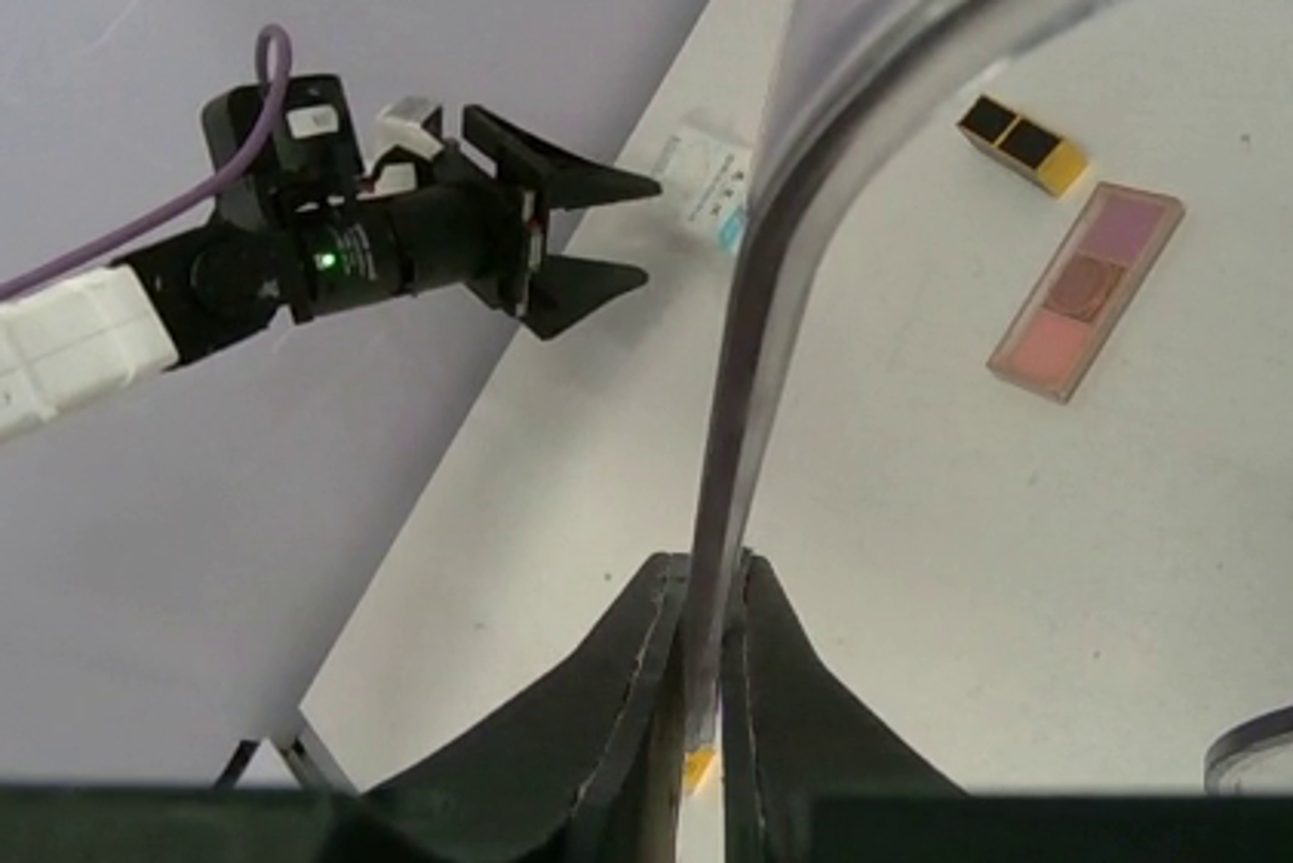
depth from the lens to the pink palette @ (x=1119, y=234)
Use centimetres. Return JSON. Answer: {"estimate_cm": 55.0}
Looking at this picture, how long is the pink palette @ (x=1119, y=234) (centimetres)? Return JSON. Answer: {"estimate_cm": 10.4}
